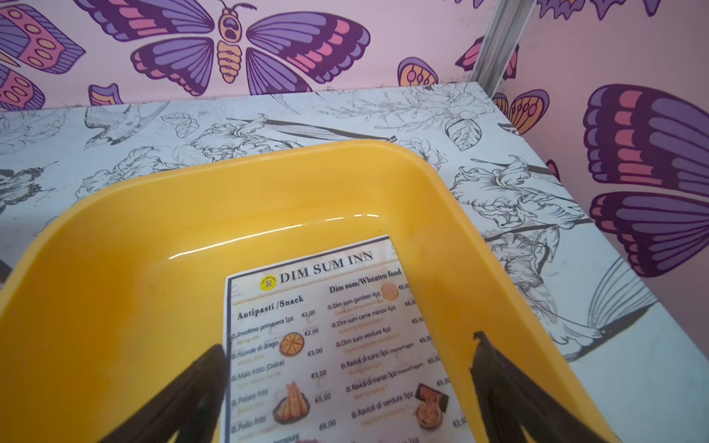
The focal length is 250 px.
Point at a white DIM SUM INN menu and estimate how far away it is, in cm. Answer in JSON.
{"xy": [338, 373], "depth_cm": 16.2}
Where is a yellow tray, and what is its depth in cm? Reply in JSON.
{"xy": [112, 312], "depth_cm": 16.1}
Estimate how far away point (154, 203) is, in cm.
17.2
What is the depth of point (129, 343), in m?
0.161
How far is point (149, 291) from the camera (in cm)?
18.0
